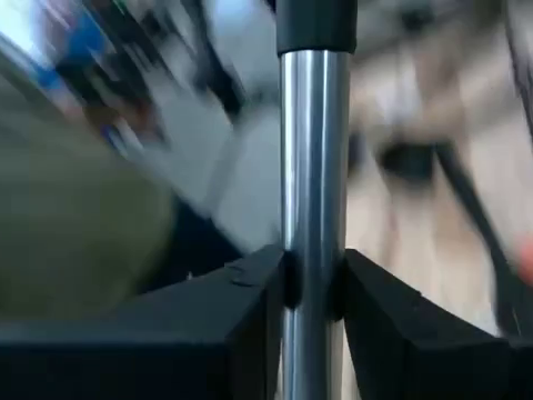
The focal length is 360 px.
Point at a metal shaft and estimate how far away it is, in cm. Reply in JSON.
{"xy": [315, 68], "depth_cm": 8.7}
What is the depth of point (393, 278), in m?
0.083
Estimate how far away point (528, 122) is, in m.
0.421
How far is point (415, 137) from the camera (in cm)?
51.8
